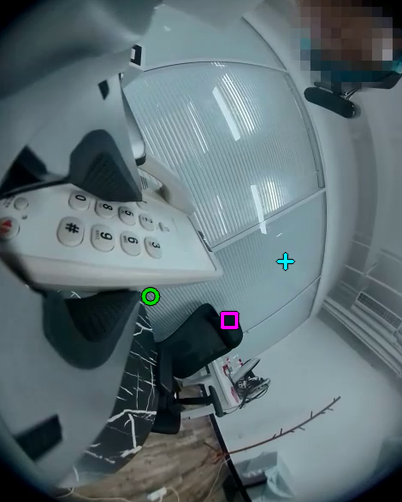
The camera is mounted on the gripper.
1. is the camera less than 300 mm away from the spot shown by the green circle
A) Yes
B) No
B
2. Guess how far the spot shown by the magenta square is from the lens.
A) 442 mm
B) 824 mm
B
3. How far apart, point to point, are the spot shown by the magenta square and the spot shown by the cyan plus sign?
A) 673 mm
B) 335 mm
A
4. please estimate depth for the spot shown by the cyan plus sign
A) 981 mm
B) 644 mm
A
